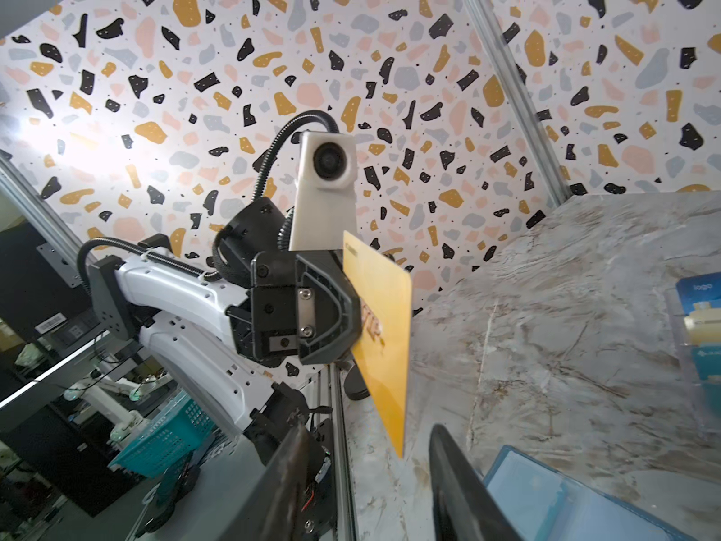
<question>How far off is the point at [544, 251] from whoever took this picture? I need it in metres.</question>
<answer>0.614 metres.</answer>
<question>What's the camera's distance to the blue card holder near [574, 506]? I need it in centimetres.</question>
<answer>25.9 centimetres.</answer>
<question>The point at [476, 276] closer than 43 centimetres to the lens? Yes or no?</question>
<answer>No.</answer>
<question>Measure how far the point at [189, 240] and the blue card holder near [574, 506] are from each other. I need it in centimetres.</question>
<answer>79.1 centimetres.</answer>
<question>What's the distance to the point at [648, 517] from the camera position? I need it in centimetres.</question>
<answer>22.7 centimetres.</answer>
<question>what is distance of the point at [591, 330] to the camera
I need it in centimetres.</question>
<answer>39.6 centimetres.</answer>
